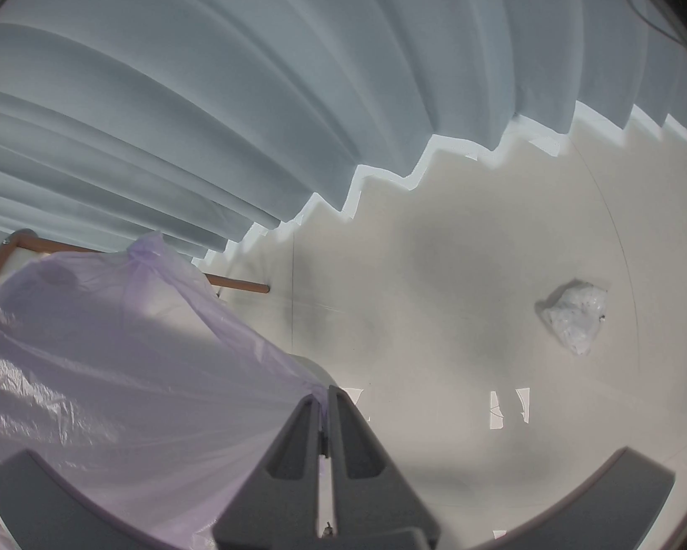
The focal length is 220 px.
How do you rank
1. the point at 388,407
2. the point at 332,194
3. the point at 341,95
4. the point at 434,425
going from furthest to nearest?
the point at 332,194, the point at 388,407, the point at 434,425, the point at 341,95

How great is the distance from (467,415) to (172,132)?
2.600 ft

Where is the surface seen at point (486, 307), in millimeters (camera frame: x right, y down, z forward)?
(270, 58, 364)

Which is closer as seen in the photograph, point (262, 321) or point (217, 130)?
point (217, 130)

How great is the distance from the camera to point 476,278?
0.39 meters

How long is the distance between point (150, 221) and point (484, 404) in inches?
40.88

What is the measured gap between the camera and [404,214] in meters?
0.49

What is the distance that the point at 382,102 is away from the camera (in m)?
0.31

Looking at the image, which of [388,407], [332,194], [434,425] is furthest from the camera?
[332,194]

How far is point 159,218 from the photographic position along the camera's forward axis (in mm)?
571

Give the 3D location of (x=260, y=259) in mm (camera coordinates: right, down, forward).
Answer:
(-293, -56, 734)

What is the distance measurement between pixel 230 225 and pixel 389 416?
0.74m

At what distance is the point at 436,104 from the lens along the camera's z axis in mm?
365

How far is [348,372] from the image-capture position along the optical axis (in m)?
0.48

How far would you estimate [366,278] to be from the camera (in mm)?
511

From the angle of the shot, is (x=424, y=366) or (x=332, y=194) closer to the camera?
(x=424, y=366)

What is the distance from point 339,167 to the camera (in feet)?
1.67

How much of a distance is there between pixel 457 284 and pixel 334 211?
1.244 ft

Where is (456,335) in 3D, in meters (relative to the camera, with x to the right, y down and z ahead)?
(0.217, 0.113, 0.381)

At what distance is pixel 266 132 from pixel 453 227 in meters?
0.41

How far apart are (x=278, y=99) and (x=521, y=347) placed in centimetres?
63.5

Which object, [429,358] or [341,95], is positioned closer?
[341,95]

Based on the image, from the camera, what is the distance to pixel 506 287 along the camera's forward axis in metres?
0.35
